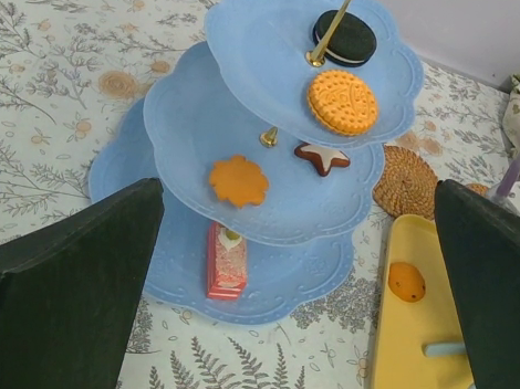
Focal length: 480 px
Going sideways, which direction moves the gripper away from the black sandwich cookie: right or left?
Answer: Left.
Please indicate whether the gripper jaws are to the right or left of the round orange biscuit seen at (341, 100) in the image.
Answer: Left.
